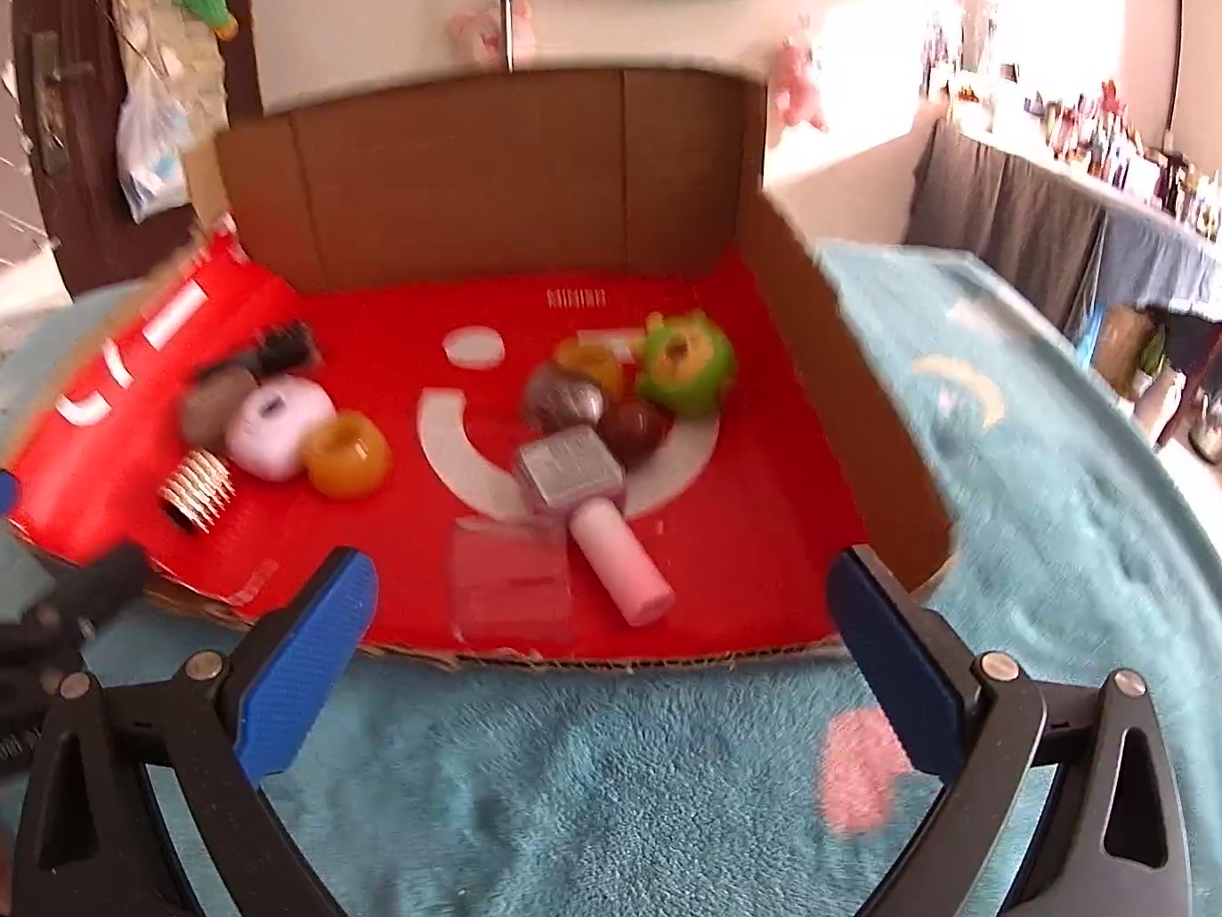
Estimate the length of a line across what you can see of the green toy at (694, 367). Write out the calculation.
Actual span: about 4.3 cm
Edges: (640, 344), (731, 383)
Apparent span = sqrt((731 - 640)^2 + (383 - 344)^2) = 99 px
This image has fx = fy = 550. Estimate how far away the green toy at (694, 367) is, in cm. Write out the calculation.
Distance = focal length * actual span / apparent span = 550 * 4.3 / 99 = 23.9 cm
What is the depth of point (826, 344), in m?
0.188
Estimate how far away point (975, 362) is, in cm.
28.4
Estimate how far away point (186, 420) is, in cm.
21.4
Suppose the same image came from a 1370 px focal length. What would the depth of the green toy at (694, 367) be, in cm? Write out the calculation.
Distance = focal length * actual span / apparent span = 1370 * 4.3 / 99 = 59.5 cm
